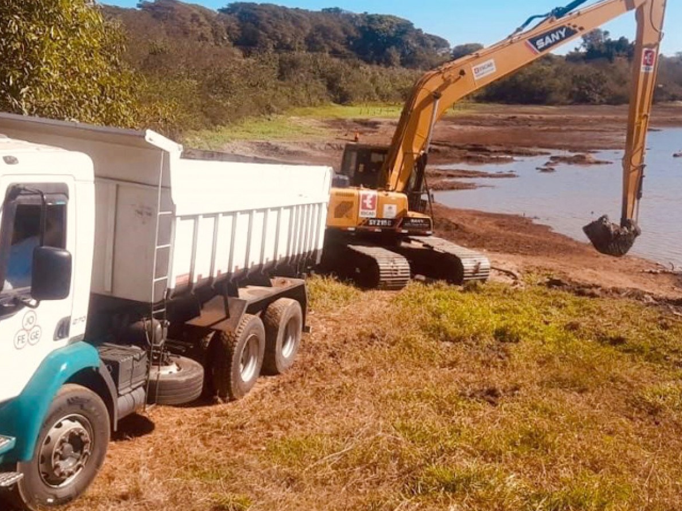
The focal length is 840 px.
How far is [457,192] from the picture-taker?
31.3 metres

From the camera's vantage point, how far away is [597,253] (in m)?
21.0

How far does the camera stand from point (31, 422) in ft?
16.5

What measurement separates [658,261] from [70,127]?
682 inches

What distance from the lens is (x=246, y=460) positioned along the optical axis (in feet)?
21.6

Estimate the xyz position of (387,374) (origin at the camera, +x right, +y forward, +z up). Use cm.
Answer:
(51, 914, -129)

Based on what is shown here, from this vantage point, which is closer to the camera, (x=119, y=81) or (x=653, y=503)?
(x=653, y=503)

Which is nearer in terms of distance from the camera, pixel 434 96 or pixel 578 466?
pixel 578 466

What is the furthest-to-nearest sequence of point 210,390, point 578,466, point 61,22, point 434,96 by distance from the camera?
point 434,96 → point 61,22 → point 210,390 → point 578,466

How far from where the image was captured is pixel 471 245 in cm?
2093

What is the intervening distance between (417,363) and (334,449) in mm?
3053

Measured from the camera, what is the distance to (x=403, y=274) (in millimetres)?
14066

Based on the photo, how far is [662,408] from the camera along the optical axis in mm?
8599

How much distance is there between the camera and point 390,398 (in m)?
8.29

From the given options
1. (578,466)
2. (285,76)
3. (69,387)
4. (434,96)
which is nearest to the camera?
(69,387)

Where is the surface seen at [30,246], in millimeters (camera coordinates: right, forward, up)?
(-1850, 5057, 53)

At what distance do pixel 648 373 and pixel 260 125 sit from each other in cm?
3424

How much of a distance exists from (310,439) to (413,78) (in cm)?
6870

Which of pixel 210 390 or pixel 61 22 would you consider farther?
pixel 61 22

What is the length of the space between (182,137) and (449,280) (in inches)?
385

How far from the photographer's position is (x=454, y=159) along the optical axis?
139 feet

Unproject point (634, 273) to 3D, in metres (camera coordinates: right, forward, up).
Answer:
(6.69, 18.94, -0.41)

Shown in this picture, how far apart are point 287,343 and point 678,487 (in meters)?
4.40
